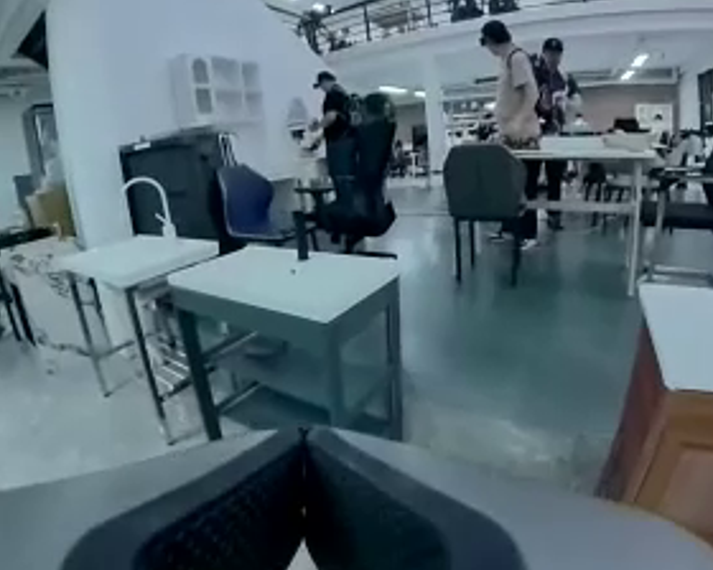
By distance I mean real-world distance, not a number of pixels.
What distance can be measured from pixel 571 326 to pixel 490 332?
0.38 meters

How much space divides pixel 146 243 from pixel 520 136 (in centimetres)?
235.9

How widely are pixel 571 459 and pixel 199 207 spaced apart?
205.1 centimetres

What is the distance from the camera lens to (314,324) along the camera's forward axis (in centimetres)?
91.1

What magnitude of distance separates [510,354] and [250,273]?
1054mm

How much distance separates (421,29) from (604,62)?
285.7 centimetres

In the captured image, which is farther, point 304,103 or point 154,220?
point 304,103

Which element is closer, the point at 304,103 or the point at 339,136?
the point at 339,136

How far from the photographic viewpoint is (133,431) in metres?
1.58

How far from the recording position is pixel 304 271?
48.24 inches

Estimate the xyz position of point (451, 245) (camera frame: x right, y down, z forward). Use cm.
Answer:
(75.6, -30.4, 301.5)

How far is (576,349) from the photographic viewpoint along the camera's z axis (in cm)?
148.3

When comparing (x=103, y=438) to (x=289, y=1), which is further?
(x=289, y=1)

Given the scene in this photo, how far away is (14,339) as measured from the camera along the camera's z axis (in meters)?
2.42

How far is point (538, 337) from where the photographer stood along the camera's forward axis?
1616 millimetres

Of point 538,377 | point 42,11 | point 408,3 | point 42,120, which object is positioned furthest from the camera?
point 408,3

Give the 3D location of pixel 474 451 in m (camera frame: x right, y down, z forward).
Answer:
(0.408, 0.570, 1.269)

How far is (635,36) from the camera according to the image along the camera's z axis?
170.29 inches

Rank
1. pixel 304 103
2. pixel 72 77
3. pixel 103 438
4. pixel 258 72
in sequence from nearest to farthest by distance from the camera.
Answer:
pixel 103 438 → pixel 72 77 → pixel 258 72 → pixel 304 103

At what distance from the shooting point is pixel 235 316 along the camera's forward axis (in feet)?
3.53

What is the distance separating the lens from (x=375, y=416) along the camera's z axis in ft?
4.67

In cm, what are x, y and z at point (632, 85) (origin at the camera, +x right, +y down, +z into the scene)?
(414.3, -280.2, 467.0)

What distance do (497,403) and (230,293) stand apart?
0.93 m
